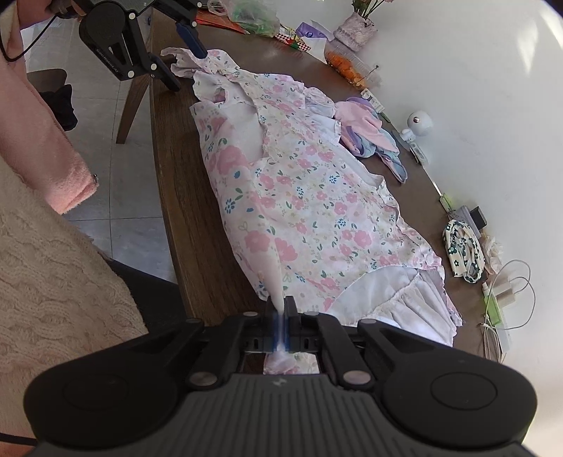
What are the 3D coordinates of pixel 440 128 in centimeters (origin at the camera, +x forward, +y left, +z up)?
(68.4, -51.7, 35.6)

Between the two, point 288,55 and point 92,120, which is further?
point 92,120

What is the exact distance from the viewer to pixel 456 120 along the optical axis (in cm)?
63.7

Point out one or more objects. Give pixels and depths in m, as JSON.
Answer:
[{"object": "floral pink-and-white dress", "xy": [299, 197], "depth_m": 0.266}, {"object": "rolled floral cloth", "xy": [461, 250], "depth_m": 0.477}, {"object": "brown wooden table", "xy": [183, 197], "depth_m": 0.192}]

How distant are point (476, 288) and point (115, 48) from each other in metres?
0.819

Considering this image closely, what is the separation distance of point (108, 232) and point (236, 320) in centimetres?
97.6

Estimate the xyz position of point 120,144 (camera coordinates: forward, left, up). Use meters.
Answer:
(1.006, 0.752, 0.441)

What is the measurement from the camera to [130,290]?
0.297 m

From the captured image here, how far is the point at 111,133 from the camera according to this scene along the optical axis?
39.32 inches

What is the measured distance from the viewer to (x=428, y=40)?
0.636 meters

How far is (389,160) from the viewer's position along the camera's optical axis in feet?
1.623

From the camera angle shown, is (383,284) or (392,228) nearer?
(383,284)

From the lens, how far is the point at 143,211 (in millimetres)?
949

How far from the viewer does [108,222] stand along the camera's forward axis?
84.6 centimetres

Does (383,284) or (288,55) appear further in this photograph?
(288,55)

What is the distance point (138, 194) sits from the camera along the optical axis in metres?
0.967

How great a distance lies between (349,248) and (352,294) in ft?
0.182

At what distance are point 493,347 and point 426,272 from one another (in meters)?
0.417
